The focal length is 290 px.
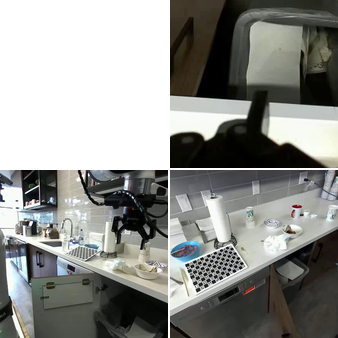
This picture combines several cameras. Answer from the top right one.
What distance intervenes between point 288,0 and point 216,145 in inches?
37.79

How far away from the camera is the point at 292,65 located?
2.753ft

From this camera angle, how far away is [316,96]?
88.7 cm

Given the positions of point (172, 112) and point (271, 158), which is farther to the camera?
point (172, 112)

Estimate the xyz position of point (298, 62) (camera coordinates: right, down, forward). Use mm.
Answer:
(129, -61, 844)

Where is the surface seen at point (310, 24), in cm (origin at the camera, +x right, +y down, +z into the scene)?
(13.2, -14.0, 67.3)

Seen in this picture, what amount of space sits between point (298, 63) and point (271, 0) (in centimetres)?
31.5

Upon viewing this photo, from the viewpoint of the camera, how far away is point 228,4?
1.06m

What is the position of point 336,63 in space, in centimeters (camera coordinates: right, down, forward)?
(25.0, -6.2, 87.1)

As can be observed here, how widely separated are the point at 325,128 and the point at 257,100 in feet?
1.07

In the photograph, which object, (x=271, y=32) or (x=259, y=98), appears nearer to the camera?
(x=259, y=98)

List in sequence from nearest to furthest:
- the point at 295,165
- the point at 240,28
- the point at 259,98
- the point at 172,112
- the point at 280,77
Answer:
the point at 295,165 < the point at 259,98 < the point at 172,112 < the point at 240,28 < the point at 280,77

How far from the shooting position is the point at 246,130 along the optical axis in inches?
4.64

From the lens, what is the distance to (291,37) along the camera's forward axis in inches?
31.43

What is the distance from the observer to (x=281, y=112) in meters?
0.45

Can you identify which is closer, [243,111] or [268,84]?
[243,111]

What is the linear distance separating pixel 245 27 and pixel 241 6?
389 millimetres

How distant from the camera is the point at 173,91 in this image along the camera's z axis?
19.49 inches

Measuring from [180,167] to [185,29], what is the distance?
0.56 m

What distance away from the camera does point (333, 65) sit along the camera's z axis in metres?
0.88

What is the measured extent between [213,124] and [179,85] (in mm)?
117

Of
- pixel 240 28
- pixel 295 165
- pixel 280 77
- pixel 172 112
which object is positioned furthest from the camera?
pixel 280 77

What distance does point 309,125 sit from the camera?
0.44 meters
